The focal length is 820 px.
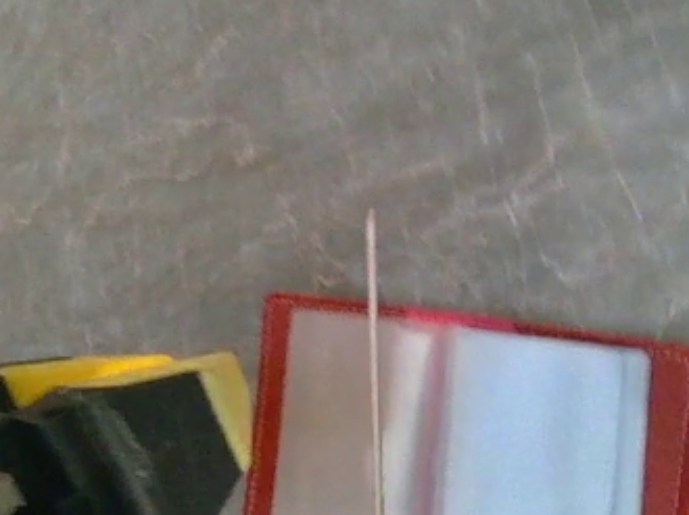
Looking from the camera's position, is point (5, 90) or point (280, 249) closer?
point (280, 249)

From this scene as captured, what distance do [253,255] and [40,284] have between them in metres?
0.187

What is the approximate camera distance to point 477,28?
0.258 meters

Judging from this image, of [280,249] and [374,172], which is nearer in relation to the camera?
[374,172]

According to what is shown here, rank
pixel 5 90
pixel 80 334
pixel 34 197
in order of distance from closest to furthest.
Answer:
1. pixel 80 334
2. pixel 34 197
3. pixel 5 90

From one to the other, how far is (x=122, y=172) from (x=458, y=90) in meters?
0.203

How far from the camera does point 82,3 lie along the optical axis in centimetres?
43.8

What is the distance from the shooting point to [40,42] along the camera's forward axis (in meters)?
0.471

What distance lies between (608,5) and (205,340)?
0.212m

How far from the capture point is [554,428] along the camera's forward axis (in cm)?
22.4

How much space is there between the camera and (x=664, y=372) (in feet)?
0.675

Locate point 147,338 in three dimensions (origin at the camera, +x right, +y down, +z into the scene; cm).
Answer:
(-9.2, 3.9, 38.5)

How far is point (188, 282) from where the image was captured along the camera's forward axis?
0.362 meters

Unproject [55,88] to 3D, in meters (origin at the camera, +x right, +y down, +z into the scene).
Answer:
(-0.157, -0.091, 0.457)

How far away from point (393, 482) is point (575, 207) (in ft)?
0.362

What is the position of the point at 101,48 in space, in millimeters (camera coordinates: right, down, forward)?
(-122, -104, 423)

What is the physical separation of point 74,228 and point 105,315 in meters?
0.056

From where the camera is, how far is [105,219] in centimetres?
41.5

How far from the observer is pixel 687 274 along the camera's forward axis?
0.678 feet

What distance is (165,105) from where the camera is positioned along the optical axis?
380 mm

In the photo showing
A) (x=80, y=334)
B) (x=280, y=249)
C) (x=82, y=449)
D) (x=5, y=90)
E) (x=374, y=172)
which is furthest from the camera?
(x=5, y=90)

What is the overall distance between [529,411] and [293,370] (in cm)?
11.0

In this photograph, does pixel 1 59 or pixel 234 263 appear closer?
pixel 234 263
